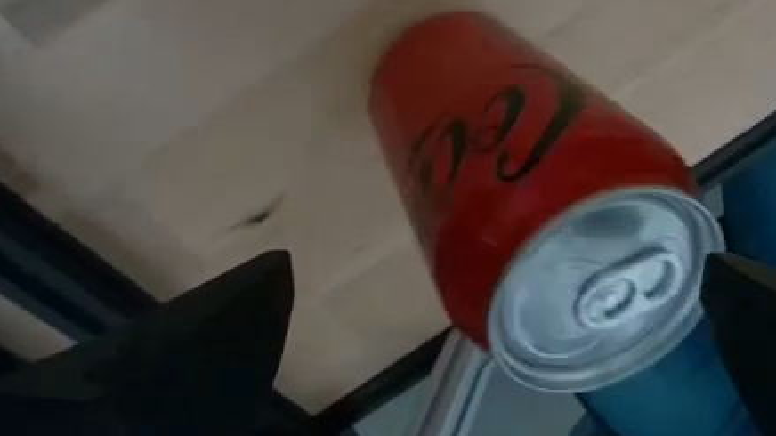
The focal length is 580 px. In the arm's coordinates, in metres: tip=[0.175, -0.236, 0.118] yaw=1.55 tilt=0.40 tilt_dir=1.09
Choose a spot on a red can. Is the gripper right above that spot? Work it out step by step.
Red can: at (497, 168)
Where the gripper would land: (458, 206)
Offset right in the picture ≈ 0.010 m
Offset up in the picture ≈ 0.007 m
Picture right, in the arm's axes = (cos(yaw), sin(yaw)) = (cos(1.55), sin(1.55)) = (0.021, 1.000)
Picture up, in the arm's axes = (-sin(yaw), cos(yaw)) = (-1.000, 0.021)
Move = offset right × picture right + offset up × picture up = 0.010 × (0.021, 1.000) + 0.007 × (-1.000, 0.021) = (-0.007, 0.010) m
Target = tip + move = (0.175, -0.236) + (-0.007, 0.010) = (0.168, -0.226) m
Length of the move = √((-0.007)² + 0.010²) = 0.012 m
Lined up (within 0.02 m)? 0.012 < 0.02, so yes
